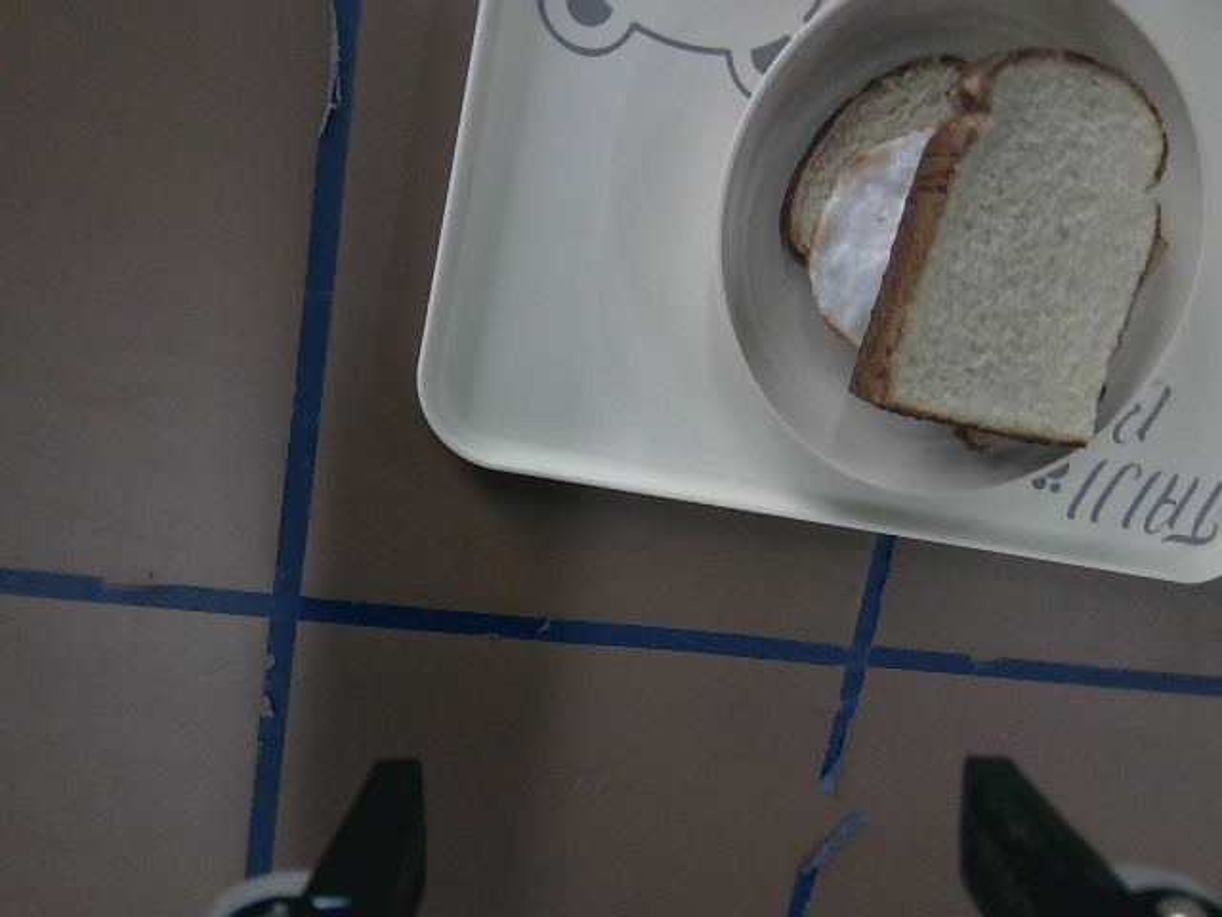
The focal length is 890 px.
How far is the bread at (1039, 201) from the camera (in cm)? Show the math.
Real size ≈ 12.7 cm
Opposite edges: (969, 426), (1084, 58)
Size in the image = √((1084 - 969)² + (426 - 58)²) = 386 px
Distance from the camera = focal length · real size / size in the image = 890 · 12.7 / 386 = 29.3 cm
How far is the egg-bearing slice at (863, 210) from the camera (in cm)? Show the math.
Real size ≈ 6.5 cm
Opposite edges: (827, 319), (887, 142)
Size in the image = √((887 - 827)² + (319 - 142)²) = 187 px
Distance from the camera = focal length · real size / size in the image = 890 · 6.5 / 187 = 30.9 cm
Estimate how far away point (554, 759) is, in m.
0.373
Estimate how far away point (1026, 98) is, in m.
0.290
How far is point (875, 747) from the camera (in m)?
0.397
